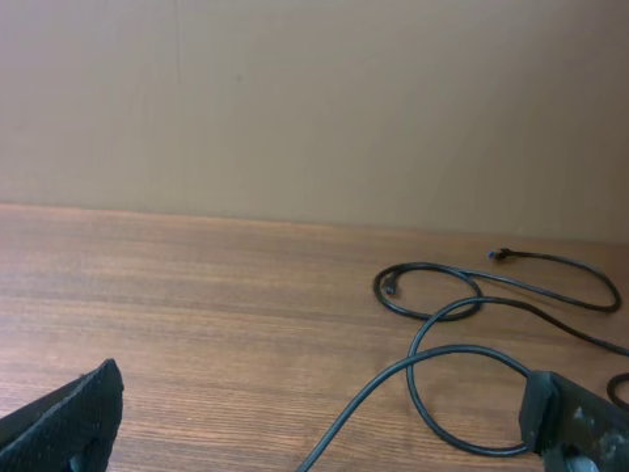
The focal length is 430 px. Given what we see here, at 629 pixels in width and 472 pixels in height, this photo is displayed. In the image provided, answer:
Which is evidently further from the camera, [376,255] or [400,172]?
[400,172]

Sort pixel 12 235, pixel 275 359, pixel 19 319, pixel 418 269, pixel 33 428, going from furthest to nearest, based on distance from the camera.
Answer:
pixel 12 235 > pixel 418 269 > pixel 19 319 > pixel 275 359 > pixel 33 428

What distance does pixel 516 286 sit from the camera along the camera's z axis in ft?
1.648

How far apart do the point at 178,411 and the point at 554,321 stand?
1.197ft

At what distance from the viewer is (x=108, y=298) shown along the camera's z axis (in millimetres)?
449

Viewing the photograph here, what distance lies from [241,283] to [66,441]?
16.07 inches

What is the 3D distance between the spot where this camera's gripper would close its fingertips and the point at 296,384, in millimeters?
270

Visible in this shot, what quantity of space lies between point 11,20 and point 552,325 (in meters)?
0.750

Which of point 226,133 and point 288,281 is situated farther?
point 226,133

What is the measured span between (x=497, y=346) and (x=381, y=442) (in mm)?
167

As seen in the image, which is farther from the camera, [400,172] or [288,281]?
[400,172]

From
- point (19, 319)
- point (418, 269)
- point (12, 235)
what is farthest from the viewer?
point (12, 235)

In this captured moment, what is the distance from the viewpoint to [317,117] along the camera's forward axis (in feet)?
1.901

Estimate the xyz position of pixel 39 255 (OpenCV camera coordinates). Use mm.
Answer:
(-333, 23, 523)

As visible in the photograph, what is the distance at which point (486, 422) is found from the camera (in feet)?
1.049

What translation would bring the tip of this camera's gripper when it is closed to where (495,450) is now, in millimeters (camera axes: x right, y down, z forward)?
(126, 117, 201)

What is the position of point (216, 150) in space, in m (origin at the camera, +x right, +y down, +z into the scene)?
(-0.138, -0.122, 0.610)

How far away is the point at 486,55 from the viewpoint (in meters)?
0.529

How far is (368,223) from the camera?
640mm

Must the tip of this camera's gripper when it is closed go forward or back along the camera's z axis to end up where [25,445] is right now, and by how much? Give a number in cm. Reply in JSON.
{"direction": "back", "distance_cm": 2.8}

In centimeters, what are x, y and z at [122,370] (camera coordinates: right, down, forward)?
(-15.9, 11.2, 35.7)

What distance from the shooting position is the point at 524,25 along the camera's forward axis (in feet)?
1.677

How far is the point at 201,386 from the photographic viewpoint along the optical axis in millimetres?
345

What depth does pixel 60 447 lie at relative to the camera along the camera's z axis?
0.248 ft

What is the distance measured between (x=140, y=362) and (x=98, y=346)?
0.153ft

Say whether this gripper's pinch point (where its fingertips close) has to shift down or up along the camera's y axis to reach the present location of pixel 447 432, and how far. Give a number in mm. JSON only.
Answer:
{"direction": "down", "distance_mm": 109}

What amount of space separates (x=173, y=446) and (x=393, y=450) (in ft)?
0.501
